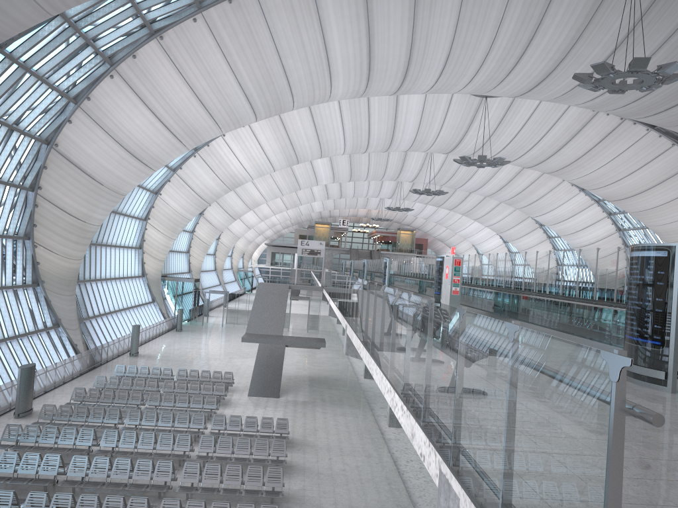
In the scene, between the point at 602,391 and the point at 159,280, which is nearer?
the point at 602,391

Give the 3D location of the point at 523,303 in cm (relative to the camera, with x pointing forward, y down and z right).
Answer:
(1541, 129, 484)

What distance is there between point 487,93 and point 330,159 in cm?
2926

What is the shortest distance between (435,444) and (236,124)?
29.3m

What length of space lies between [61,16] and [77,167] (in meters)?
9.17

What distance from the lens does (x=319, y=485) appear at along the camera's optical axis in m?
16.7

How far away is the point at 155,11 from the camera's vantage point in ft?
74.9

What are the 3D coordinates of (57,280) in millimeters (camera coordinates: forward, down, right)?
(29571, 1350, -14155)

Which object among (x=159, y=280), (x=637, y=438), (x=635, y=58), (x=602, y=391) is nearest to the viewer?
(x=602, y=391)

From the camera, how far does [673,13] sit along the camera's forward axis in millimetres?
25868

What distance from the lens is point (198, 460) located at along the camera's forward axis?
17.9 meters

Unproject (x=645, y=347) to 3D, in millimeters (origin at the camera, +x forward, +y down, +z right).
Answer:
(7664, 1223, 4006)

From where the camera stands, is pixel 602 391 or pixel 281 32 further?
pixel 281 32

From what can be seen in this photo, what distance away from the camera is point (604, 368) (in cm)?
202

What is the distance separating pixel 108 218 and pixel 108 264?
349 cm

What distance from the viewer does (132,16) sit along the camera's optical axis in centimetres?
2251

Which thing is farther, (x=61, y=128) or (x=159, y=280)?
(x=159, y=280)

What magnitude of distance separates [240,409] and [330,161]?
4211cm

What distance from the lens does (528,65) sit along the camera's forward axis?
98.0 ft

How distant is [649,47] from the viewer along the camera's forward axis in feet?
90.9

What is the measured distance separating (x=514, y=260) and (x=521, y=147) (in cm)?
3013

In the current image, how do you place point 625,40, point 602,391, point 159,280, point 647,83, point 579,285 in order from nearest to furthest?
point 602,391 → point 579,285 → point 647,83 → point 625,40 → point 159,280

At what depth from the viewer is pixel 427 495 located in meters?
16.8
